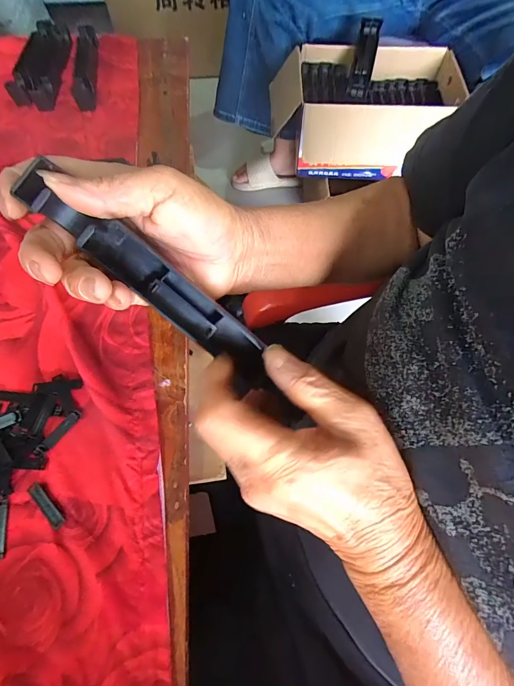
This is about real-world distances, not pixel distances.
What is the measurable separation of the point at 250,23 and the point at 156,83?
0.442 m

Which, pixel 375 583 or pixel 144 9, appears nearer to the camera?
pixel 375 583

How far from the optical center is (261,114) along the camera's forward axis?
3.223 ft

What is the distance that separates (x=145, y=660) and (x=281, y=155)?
3.739 ft

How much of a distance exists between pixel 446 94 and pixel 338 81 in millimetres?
263

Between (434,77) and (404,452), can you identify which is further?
(434,77)

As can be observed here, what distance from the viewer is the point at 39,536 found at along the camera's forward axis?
29.3cm

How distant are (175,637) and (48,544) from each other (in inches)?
5.03

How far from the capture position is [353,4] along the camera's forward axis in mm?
855

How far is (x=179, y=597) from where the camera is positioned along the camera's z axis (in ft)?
0.907

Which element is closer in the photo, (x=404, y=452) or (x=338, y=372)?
(x=404, y=452)

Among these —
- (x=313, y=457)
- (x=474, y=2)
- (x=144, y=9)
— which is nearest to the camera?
(x=313, y=457)

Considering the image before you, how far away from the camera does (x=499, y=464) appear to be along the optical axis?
0.157 metres

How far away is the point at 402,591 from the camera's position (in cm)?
17.5

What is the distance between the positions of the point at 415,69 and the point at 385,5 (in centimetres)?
17.2

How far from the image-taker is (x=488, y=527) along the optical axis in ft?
0.553

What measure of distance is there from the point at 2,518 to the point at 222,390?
267 millimetres

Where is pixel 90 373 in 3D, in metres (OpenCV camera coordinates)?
(-0.163, 0.030, 0.343)

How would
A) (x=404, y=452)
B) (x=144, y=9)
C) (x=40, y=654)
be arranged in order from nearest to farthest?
1. (x=404, y=452)
2. (x=40, y=654)
3. (x=144, y=9)

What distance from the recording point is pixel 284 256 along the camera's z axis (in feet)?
0.851

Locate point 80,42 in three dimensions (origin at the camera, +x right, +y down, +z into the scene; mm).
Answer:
(-283, -482, 570)

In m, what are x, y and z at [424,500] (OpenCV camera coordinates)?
(0.090, 0.084, 0.189)

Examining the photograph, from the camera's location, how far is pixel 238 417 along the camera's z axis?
6.47 inches
